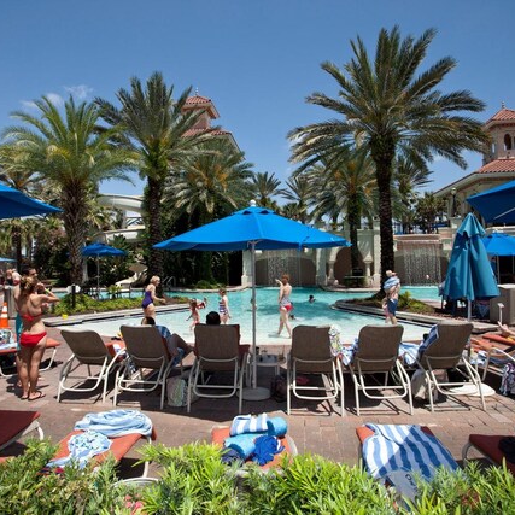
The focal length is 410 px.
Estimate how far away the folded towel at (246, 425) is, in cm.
321.3
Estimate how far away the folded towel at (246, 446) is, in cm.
288.7
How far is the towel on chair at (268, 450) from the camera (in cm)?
288.1
